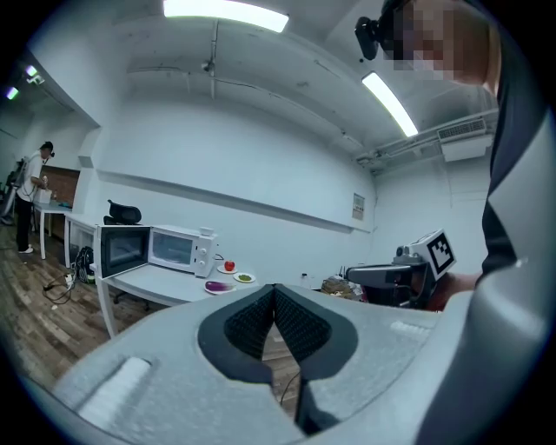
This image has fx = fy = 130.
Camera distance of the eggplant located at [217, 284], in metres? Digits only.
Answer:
0.65
